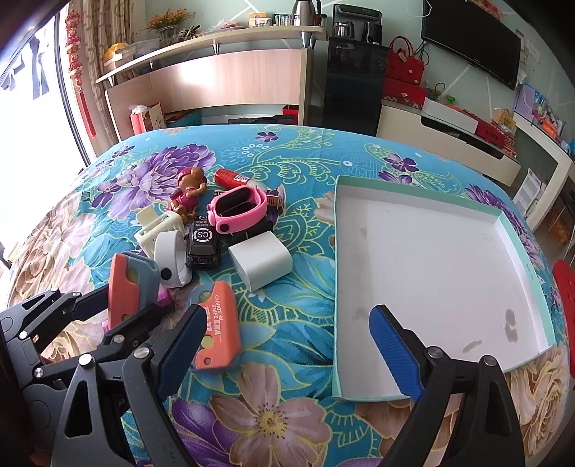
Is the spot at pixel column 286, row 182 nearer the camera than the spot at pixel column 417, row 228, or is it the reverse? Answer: The spot at pixel column 417, row 228
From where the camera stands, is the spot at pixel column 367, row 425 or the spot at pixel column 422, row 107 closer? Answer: The spot at pixel column 367, row 425
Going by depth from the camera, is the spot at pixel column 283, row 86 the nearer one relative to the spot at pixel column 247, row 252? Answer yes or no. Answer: No
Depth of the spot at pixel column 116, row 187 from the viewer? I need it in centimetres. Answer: 28.9 centimetres
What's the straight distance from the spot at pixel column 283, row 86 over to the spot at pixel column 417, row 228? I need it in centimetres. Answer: 135.5 centimetres
